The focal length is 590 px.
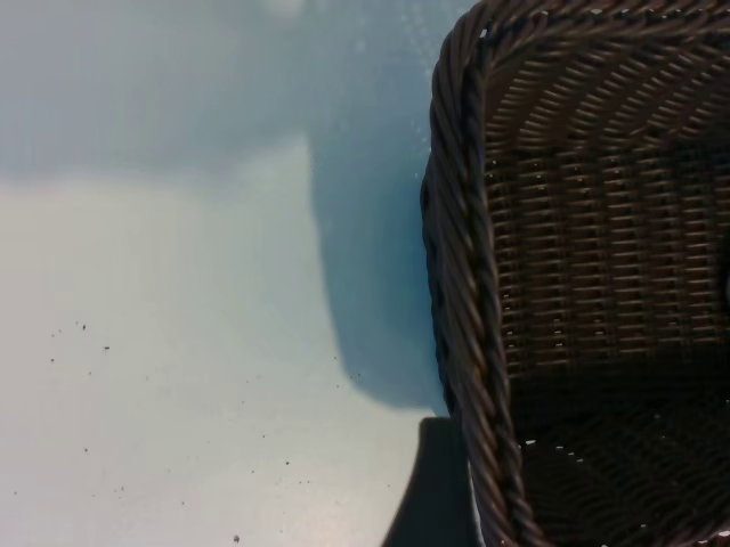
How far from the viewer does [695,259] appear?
0.291 metres

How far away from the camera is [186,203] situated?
24.5 cm

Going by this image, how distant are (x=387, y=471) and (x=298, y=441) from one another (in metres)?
0.044

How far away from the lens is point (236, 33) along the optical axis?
0.827ft

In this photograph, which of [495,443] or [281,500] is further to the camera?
[281,500]

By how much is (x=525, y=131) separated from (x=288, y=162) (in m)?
0.105

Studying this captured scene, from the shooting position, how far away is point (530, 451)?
0.268 meters

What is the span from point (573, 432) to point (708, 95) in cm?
16.1

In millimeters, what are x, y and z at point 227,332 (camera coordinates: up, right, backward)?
(-31, -61, -249)

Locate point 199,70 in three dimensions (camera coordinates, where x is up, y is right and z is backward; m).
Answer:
(0.079, -0.072, -0.247)

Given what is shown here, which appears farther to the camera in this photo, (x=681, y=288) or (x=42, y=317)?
(x=681, y=288)

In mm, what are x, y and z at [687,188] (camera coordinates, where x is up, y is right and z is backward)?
(34, 153, -289)

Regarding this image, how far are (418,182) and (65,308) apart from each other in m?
0.157

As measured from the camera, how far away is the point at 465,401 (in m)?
0.188

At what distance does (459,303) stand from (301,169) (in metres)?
0.107

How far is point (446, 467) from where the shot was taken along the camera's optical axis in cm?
27.7

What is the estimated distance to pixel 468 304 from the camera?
18.5 cm

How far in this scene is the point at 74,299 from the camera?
0.760 feet

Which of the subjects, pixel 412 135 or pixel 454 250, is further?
pixel 412 135

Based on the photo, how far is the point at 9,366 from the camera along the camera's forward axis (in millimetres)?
225

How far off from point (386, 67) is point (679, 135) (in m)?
0.143
